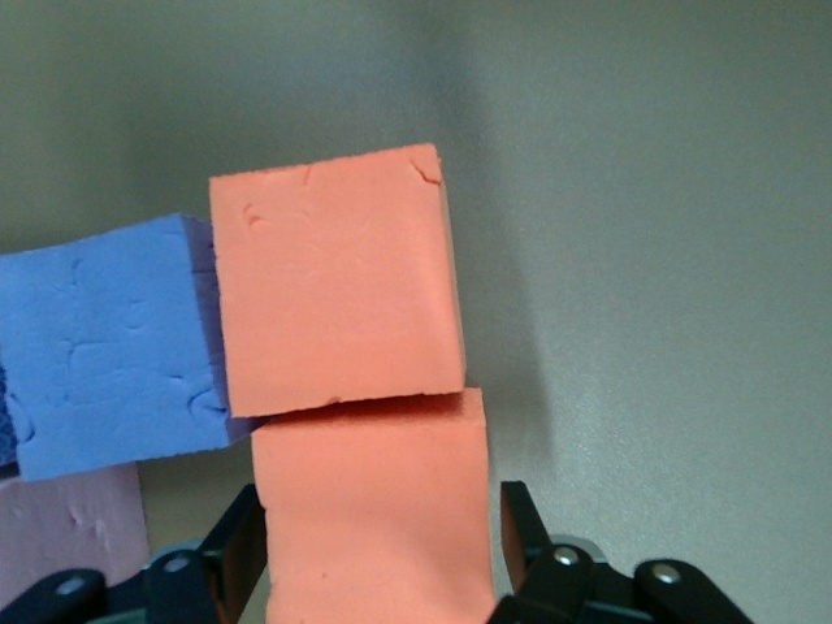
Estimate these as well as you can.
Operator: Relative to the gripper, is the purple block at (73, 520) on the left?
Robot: yes
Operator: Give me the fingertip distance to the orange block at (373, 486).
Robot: 1.7 in
